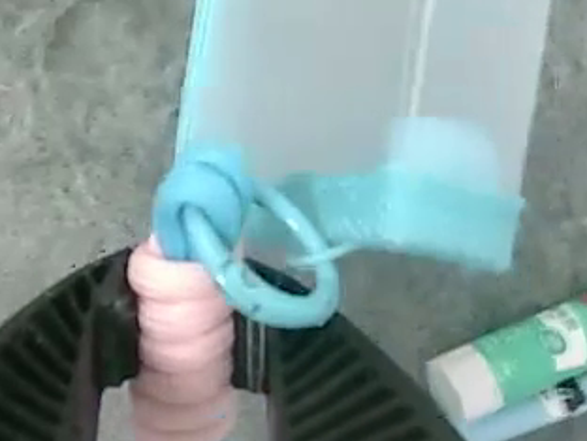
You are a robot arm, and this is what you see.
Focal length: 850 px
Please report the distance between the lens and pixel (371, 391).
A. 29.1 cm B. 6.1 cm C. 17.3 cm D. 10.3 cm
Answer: D. 10.3 cm
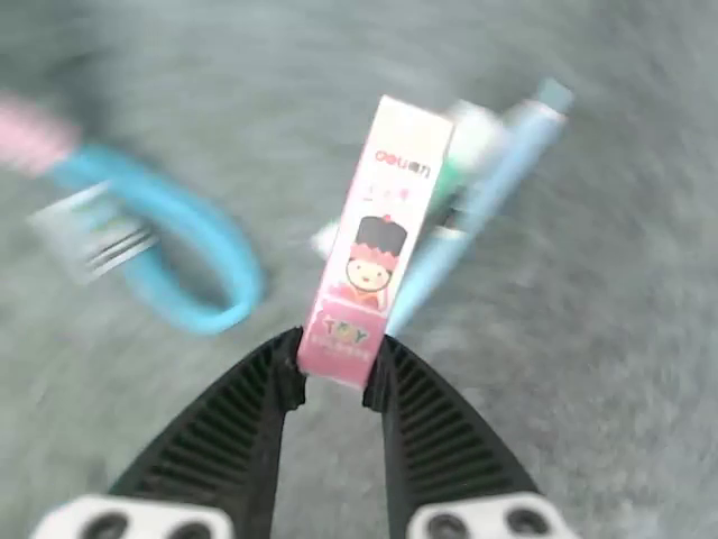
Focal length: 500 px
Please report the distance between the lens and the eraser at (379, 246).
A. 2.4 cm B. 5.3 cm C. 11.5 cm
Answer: C. 11.5 cm
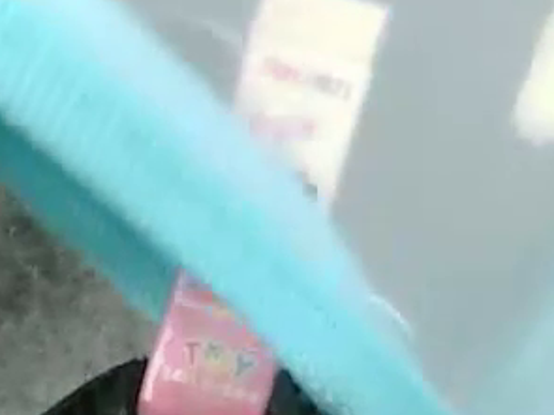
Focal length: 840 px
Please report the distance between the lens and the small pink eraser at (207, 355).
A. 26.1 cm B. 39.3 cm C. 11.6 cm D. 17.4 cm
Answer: C. 11.6 cm
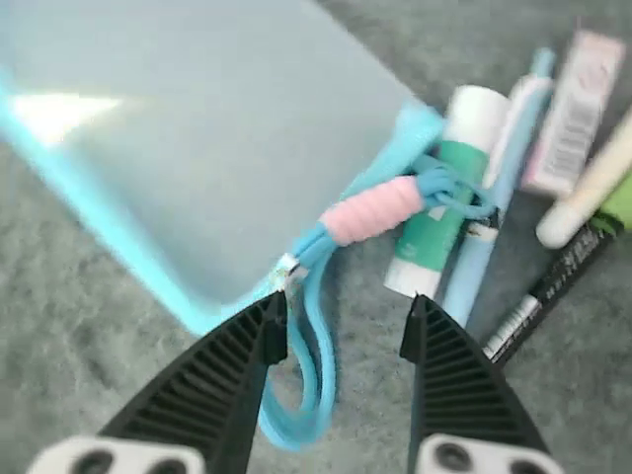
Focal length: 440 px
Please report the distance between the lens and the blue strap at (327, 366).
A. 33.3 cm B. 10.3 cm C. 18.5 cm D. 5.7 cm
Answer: C. 18.5 cm
